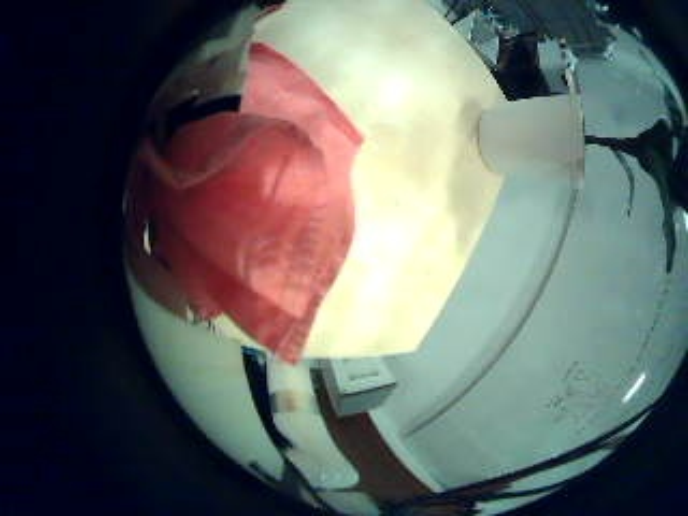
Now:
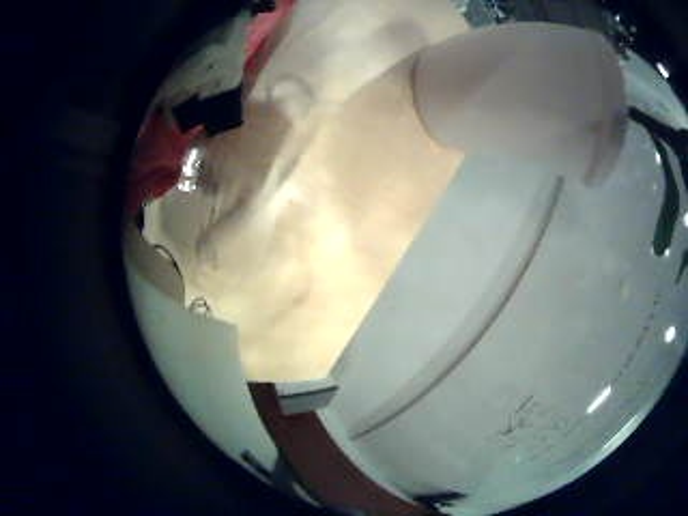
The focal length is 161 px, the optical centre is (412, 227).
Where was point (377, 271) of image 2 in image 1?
[463, 252]
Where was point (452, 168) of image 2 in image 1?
[499, 184]
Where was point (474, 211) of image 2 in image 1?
[511, 212]
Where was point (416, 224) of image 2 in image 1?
[482, 221]
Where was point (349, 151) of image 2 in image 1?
[455, 183]
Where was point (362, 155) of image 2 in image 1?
[460, 185]
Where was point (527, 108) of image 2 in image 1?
[539, 158]
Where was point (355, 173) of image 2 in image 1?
[458, 194]
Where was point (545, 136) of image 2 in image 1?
[548, 169]
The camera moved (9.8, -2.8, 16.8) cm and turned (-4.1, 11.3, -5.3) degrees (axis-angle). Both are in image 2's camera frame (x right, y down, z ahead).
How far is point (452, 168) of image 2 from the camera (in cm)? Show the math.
In image 1: (499, 184)
Lens distortion: too large to triangulate
Depth ~ 26.5 cm
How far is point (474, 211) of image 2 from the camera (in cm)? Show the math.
In image 1: (511, 212)
Lens distortion: too large to triangulate
Depth ~ 68.4 cm
